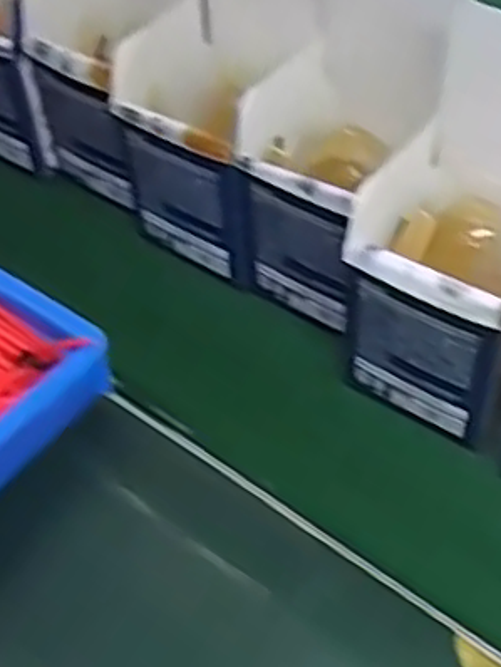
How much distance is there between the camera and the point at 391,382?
0.483m

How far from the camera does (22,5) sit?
549mm

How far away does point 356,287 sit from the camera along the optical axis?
442 mm

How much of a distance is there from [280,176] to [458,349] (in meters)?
0.126

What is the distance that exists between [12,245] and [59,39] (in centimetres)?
45.7

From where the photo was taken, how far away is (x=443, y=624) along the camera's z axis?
41.0 centimetres

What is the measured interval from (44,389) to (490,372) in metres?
0.208

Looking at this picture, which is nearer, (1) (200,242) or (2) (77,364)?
(2) (77,364)

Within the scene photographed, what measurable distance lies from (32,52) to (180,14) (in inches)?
3.84

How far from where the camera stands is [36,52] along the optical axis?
0.568 meters

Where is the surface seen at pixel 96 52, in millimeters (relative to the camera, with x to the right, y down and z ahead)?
(-91, -166, 572)

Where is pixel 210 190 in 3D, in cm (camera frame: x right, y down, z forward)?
(-2.1, -7.7, 51.2)

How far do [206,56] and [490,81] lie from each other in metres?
0.187

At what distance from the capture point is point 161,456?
465 mm

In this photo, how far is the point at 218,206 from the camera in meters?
0.516

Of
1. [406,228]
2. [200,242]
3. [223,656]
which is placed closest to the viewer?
[223,656]

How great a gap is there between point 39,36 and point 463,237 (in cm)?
27.8

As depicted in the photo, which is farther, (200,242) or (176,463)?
(200,242)

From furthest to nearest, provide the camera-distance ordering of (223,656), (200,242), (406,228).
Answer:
(200,242), (406,228), (223,656)

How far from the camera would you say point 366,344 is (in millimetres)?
465

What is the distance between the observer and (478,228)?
17.85 inches

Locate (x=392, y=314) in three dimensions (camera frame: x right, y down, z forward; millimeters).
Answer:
(66, -9, 439)

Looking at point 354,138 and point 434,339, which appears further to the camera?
point 354,138
